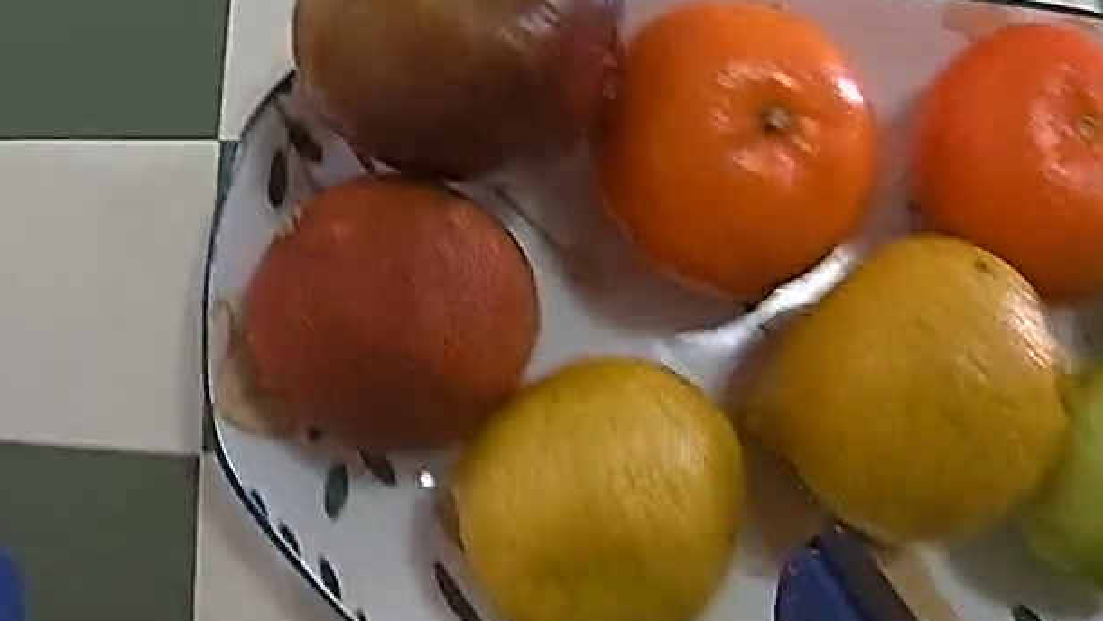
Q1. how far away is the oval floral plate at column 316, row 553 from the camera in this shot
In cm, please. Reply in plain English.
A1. Along the camera's viewing axis, the oval floral plate at column 316, row 553 is 22.0 centimeters out.

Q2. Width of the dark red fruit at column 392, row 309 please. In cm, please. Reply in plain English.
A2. To grasp the dark red fruit at column 392, row 309, the gripper must open about 5.5 centimeters.

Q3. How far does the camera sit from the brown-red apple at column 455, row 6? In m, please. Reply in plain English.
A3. In this image, the depth of the brown-red apple at column 455, row 6 is roughly 0.191 meters.

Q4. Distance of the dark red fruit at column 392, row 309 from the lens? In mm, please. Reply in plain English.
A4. The camera sees the dark red fruit at column 392, row 309 at a depth of 201 millimeters.

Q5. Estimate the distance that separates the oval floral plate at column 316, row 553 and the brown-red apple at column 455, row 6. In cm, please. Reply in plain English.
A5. The distance from the oval floral plate at column 316, row 553 to the brown-red apple at column 455, row 6 is 11.2 centimeters.

